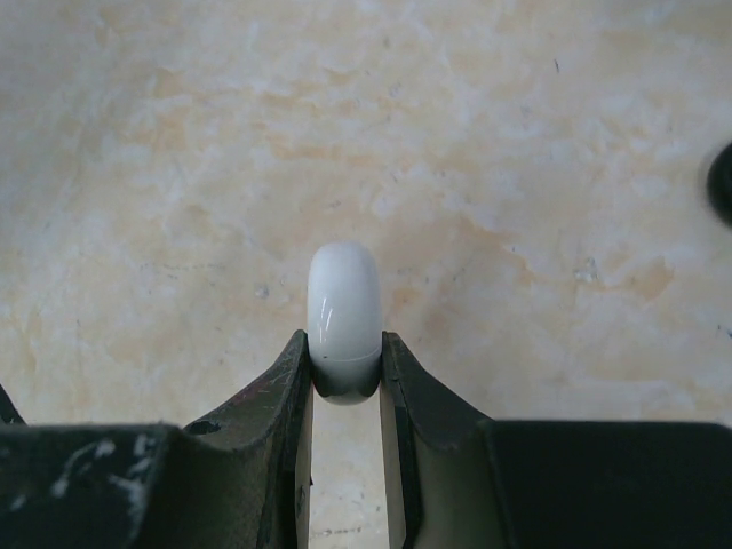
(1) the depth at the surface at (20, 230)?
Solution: 35.0 cm
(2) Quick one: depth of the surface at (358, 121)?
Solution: 27.3 cm
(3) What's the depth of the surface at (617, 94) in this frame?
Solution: 22.6 cm
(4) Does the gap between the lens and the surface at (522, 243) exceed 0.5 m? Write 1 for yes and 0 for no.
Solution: 0
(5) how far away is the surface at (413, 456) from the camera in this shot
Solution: 6.5 cm
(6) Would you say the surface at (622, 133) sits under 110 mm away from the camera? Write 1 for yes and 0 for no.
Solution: 0
